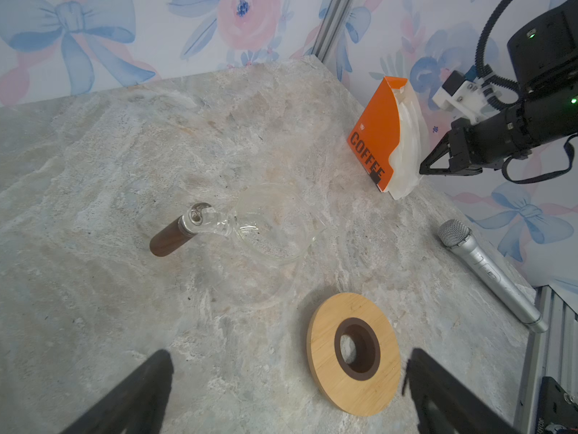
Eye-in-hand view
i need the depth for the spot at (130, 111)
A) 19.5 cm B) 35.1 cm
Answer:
B
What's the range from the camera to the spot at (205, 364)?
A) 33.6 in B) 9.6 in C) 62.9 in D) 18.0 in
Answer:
B
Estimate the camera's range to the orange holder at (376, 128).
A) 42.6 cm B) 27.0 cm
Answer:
A
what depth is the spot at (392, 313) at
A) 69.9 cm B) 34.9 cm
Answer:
B
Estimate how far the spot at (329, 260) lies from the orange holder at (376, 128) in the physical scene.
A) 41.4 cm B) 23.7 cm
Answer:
B
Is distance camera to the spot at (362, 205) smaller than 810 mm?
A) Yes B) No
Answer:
A
